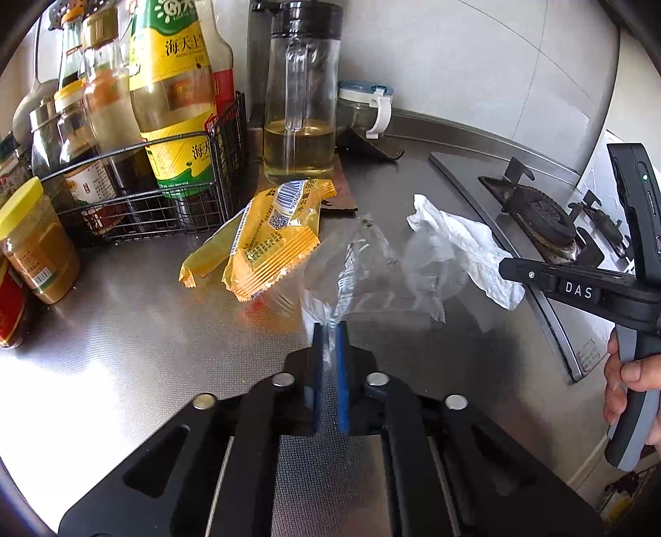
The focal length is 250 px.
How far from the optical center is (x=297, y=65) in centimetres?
16.1

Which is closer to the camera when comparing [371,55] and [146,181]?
[146,181]

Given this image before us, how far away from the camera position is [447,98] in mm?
391

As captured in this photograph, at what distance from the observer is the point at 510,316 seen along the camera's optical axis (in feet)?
0.59

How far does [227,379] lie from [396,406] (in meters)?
0.11

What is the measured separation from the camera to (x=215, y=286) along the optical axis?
17.5cm

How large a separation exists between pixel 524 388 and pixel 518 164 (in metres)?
0.37

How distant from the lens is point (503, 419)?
121 mm

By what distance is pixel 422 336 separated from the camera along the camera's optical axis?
0.16 m

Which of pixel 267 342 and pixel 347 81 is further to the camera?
pixel 347 81

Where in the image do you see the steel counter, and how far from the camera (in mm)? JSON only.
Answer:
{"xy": [123, 313], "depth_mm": 146}

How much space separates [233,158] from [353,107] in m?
0.19

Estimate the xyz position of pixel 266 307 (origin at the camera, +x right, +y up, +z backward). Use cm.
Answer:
(-4.4, -2.8, -16.8)

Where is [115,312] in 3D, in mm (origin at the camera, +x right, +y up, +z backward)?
(-170, -37, -145)

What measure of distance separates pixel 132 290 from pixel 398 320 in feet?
0.69

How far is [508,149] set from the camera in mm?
466

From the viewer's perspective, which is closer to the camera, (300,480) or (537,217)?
(300,480)

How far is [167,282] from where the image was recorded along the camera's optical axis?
0.17 metres
